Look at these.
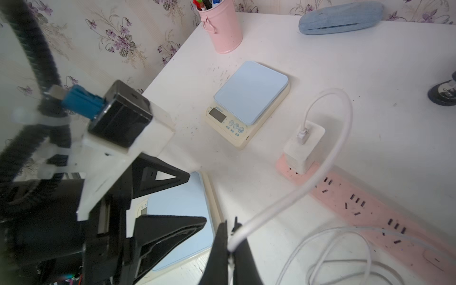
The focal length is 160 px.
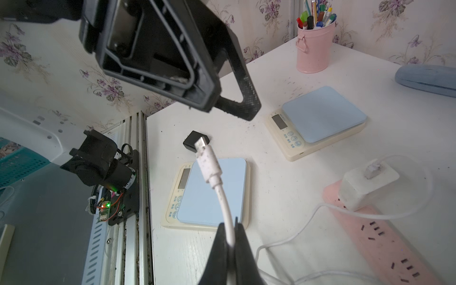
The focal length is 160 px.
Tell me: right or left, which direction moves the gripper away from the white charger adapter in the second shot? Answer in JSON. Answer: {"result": "left"}
